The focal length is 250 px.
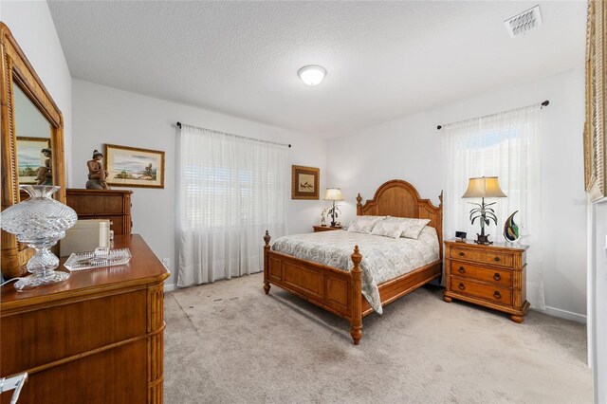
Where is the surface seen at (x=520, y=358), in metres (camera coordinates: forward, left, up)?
(2.00, -1.71, -1.23)

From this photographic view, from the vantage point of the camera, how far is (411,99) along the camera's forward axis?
3.38 metres

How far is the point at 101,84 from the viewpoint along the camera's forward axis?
3.06 metres

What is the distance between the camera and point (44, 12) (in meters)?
1.72

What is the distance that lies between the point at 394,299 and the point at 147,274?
2419mm

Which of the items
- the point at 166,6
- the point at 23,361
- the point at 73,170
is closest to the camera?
the point at 23,361

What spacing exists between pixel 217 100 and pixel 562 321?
4729 mm

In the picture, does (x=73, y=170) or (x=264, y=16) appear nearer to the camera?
(x=264, y=16)

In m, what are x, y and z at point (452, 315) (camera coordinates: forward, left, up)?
(2.75, -1.62, -1.23)

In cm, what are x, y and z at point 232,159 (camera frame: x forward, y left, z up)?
(409, 114, 68)

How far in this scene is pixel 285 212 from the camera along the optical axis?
4742 mm

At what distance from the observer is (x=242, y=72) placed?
272 centimetres

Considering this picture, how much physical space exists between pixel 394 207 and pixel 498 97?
1969 millimetres

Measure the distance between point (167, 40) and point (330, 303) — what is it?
2834mm

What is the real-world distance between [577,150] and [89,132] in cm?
541

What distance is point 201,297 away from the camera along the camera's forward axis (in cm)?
325

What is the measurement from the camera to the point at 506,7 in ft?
5.89

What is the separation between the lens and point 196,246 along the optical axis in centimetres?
374

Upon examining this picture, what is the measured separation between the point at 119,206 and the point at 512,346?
3722 millimetres

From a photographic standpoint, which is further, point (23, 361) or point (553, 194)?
point (553, 194)

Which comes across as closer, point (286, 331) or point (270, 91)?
point (286, 331)

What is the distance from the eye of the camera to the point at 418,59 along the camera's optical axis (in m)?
2.43

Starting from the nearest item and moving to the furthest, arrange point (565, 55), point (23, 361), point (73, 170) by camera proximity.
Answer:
1. point (23, 361)
2. point (565, 55)
3. point (73, 170)
